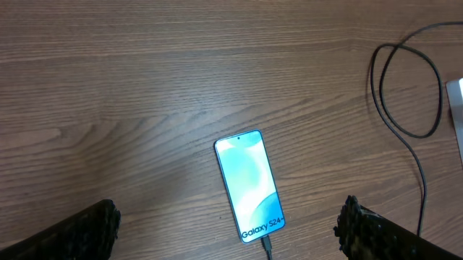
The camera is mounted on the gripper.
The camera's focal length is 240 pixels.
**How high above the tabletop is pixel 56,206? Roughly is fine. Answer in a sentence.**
It's 0 mm up.

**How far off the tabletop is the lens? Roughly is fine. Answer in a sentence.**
It's 343 mm up.

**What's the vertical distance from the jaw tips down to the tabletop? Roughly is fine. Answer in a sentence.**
I'd estimate 249 mm.

